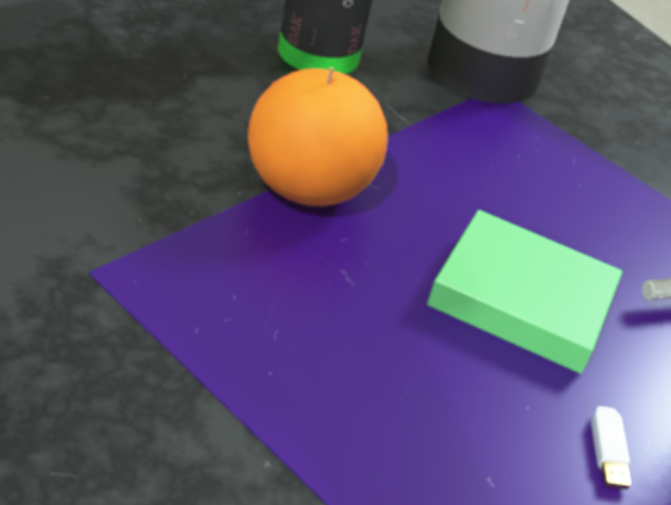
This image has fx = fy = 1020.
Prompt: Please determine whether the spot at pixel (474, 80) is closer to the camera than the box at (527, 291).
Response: no

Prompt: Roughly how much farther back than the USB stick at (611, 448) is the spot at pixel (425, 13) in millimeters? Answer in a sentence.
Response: Compared with the USB stick at (611, 448), the spot at pixel (425, 13) is farther from the lens by 330 millimeters.

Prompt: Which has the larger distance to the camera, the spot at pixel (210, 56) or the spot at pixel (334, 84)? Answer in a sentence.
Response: Of the spot at pixel (210, 56) and the spot at pixel (334, 84), the more remote from the camera is the spot at pixel (210, 56).

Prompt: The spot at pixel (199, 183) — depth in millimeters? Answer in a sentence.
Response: From the viewpoint of this photo, the spot at pixel (199, 183) is 618 millimeters away.

